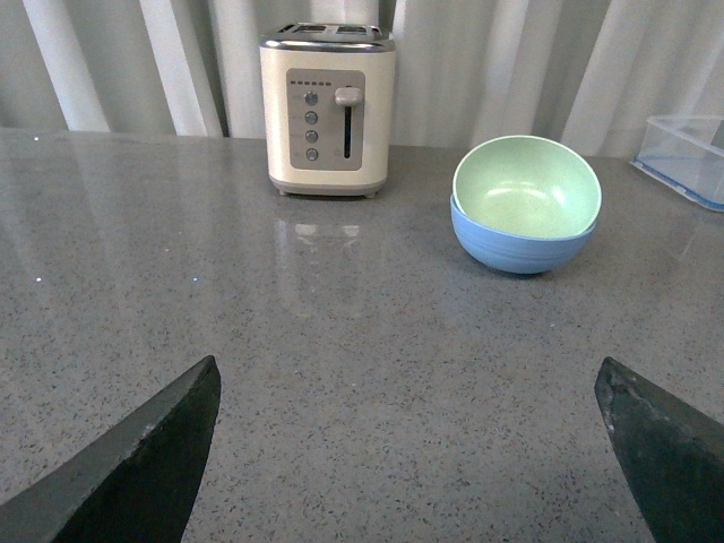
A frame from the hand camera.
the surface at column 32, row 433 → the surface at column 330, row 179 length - 38 centimeters
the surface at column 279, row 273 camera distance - 42 centimeters
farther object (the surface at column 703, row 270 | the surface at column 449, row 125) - The surface at column 449, row 125
